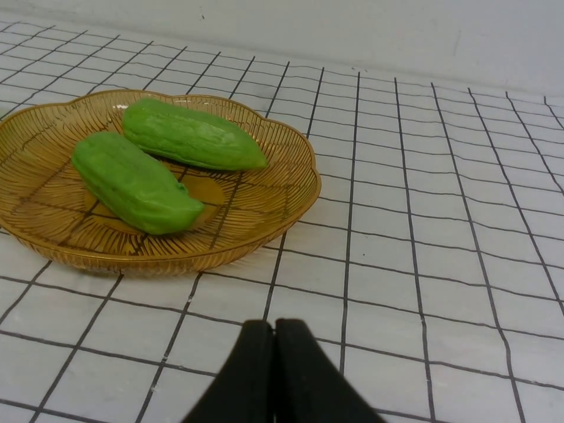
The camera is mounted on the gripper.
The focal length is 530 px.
Which is farther out, the surface at (481,133) or the surface at (359,320)? Reply in plain English.
=> Of the surface at (481,133) and the surface at (359,320), the one farther from the camera is the surface at (481,133).
Tell me how far it is between the surface at (481,133) and the surface at (496,194). Reply in plain English.
=> The distance of the surface at (481,133) from the surface at (496,194) is about 14.0 cm.
what is distance of the surface at (496,194) to the camera
Reply in plain English.
=> Measured from the camera, the surface at (496,194) is 50.0 cm away.
Straight-line distance, the surface at (382,221) to the surface at (462,161)? Reply in plain English.
=> The Euclidean distance from the surface at (382,221) to the surface at (462,161) measures 16.1 cm.
i need the depth for the surface at (249,194)
Reply in plain English.
=> Measured from the camera, the surface at (249,194) is 43.8 cm away.
